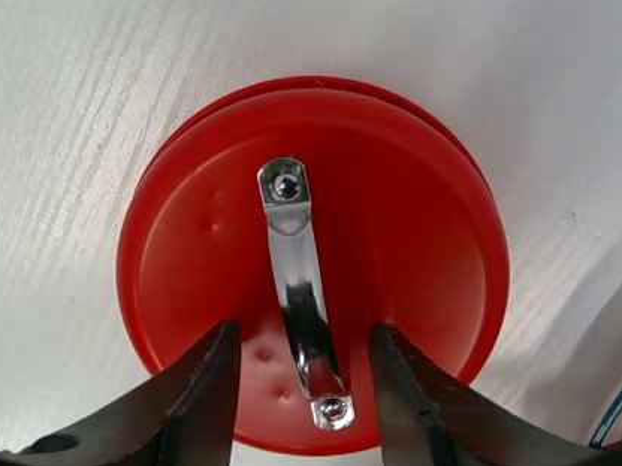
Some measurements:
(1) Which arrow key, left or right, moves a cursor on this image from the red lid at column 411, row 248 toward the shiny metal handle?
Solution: left
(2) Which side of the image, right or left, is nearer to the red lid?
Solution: right
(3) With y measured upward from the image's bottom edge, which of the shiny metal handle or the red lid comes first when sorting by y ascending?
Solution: the red lid
